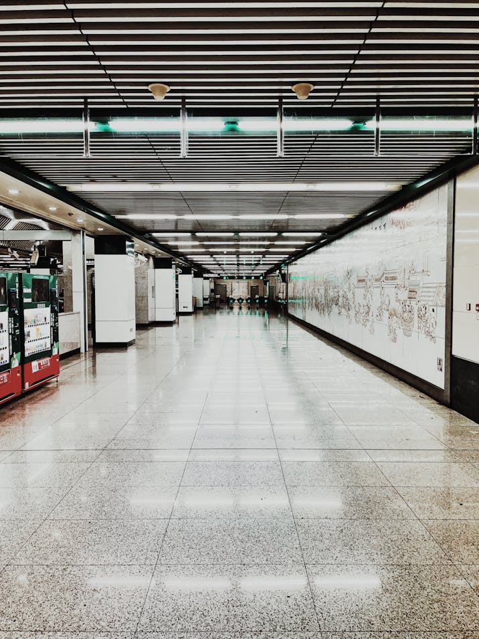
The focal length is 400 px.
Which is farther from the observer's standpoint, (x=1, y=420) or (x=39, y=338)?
(x=39, y=338)

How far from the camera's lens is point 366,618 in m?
2.06

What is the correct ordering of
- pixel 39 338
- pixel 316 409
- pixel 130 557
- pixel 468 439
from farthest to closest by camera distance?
pixel 39 338 → pixel 316 409 → pixel 468 439 → pixel 130 557

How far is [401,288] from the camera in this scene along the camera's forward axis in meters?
7.93

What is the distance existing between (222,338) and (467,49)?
12.2 m

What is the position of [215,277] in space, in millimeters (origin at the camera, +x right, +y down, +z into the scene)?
(-3372, -5793, 55277)

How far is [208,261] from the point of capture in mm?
26790

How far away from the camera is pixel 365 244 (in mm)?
10258

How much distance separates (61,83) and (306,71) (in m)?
2.40

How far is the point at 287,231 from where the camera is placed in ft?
42.1

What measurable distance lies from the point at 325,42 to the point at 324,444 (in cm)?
386

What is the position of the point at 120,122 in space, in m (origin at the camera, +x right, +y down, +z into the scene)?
(-1.39, -2.30, 4.68)

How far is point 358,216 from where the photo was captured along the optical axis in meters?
10.6

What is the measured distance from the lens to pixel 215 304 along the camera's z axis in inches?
2030

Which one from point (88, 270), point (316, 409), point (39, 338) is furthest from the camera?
point (88, 270)

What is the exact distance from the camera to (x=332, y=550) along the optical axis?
8.53 feet

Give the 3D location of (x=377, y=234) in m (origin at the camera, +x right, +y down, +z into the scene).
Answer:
(3.21, -1.97, 9.36)

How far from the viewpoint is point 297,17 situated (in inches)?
120

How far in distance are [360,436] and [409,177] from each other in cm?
460

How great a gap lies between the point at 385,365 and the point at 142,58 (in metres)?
7.49

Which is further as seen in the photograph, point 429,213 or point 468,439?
point 429,213

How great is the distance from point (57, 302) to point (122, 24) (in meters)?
5.94

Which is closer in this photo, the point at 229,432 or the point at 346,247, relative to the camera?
the point at 229,432
